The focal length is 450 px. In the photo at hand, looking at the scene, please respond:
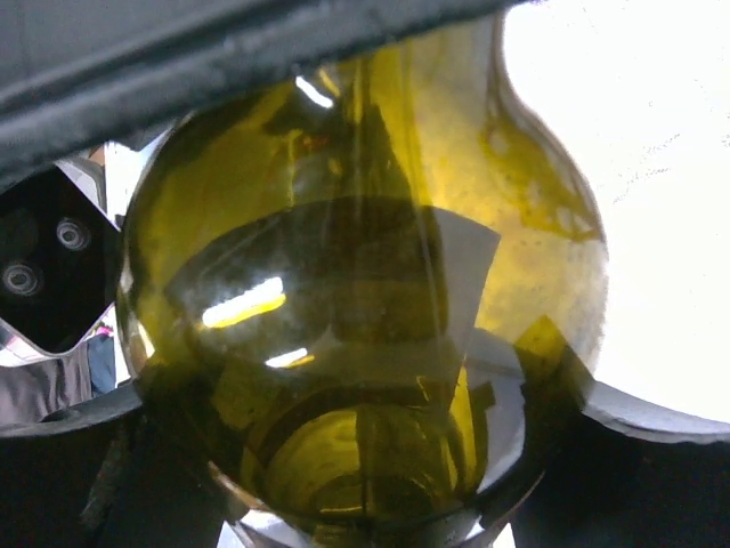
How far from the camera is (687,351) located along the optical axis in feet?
1.039

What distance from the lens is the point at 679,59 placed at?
0.336 m

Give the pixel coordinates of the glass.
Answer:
[365,284]

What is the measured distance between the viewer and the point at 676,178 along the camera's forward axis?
1.081 feet

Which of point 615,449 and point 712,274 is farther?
point 712,274

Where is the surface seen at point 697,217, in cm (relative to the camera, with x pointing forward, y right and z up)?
(32.0, 23.8, 4.5)

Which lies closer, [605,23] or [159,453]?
[159,453]

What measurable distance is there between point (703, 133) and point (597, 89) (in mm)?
87

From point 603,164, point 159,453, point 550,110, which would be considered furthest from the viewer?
point 550,110

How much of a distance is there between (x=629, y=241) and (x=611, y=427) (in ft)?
1.073

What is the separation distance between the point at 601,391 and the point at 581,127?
34.6cm

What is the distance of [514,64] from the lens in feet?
1.349

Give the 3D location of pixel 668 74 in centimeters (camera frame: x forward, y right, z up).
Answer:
(33.9, 23.0, 15.7)

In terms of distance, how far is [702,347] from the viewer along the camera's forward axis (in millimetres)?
312

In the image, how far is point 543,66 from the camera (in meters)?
0.396

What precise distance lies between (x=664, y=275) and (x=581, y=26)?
0.224m

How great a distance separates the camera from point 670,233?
329 mm

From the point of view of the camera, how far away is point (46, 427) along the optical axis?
0.068 meters
